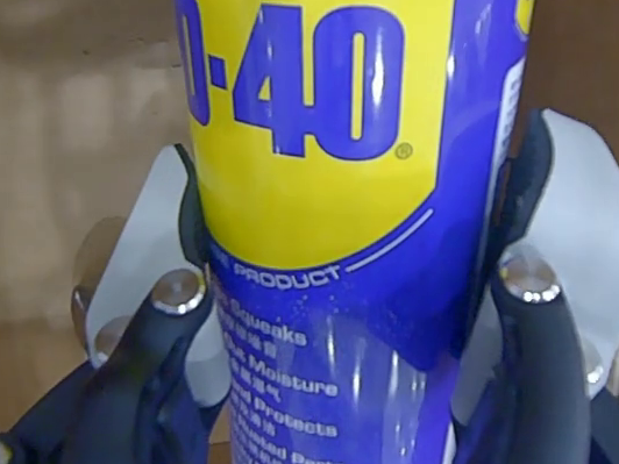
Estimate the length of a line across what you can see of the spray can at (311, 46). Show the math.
True span: about 5.4 cm
Endpoints: (180, 46), (525, 46)
Apparent span = 525 - 180 = 345 px
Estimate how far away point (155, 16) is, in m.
0.206
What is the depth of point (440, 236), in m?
0.092
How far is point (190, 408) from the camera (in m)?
0.088
